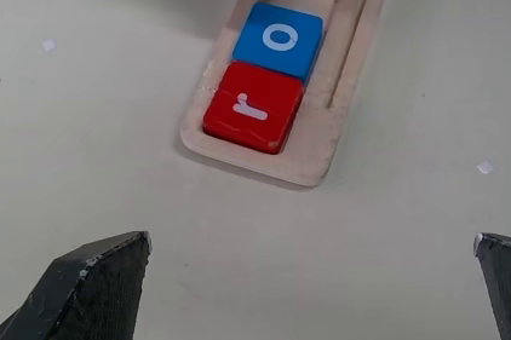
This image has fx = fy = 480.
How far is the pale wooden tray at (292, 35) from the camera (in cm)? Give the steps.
Real size ≈ 5.8 cm
Endpoints: (232, 15), (364, 59)
Size in pixels = √((364 − 232)² + (59 − 15)²) = 139 px
Distance = focal length × real size ÷ size in pixels = 480 × 5.8 ÷ 139 = 20.0 cm
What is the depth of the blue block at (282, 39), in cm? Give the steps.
Real size ≈ 3.1 cm
Endpoints: (244, 27), (317, 51)
Size in pixels = √((317 − 244)² + (51 − 27)²) = 77 px
Distance = focal length × real size ÷ size in pixels = 480 × 3.1 ÷ 77 = 19.3 cm
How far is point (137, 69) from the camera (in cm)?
19.3
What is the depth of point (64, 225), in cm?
17.0
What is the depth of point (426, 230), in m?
0.170
